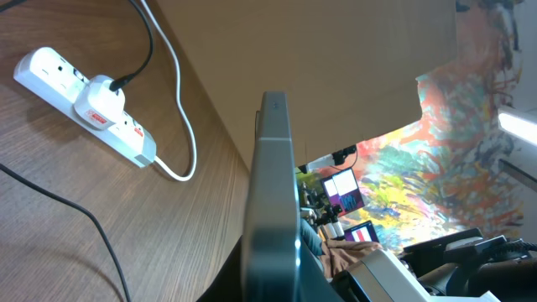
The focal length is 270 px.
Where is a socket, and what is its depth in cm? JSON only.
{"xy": [45, 74], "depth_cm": 31.0}
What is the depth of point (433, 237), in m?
3.196
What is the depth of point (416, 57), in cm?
86.6
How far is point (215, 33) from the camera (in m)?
0.815
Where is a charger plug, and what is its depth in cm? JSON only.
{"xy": [99, 104], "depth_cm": 33.1}
